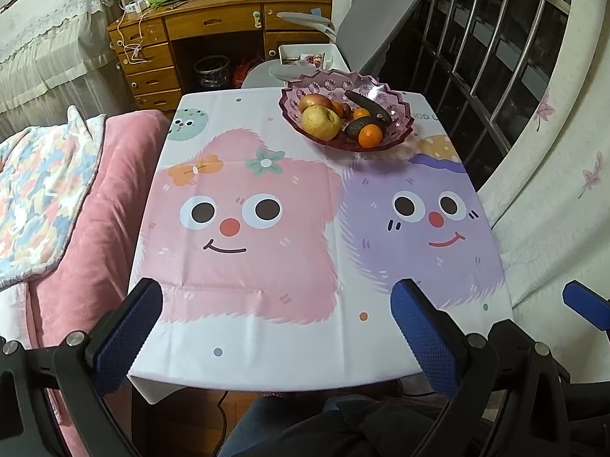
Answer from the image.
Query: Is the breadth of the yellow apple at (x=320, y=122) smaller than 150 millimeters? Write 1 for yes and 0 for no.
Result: 1
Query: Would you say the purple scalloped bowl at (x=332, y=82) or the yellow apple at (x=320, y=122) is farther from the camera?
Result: purple scalloped bowl
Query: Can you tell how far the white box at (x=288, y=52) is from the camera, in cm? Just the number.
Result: 103.1
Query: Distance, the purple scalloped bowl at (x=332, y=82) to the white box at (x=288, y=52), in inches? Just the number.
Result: 22.8
